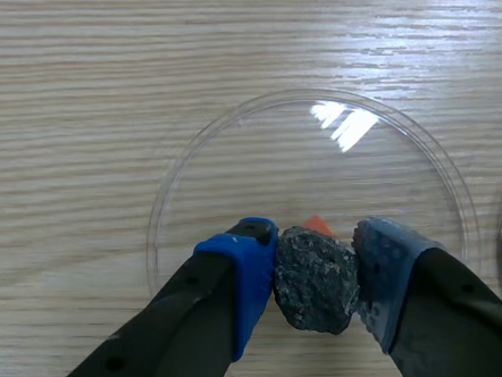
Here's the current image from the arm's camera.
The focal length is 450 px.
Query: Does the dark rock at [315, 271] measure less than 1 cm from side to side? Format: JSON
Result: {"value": false}
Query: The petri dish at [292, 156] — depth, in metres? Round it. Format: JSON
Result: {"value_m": 0.13}
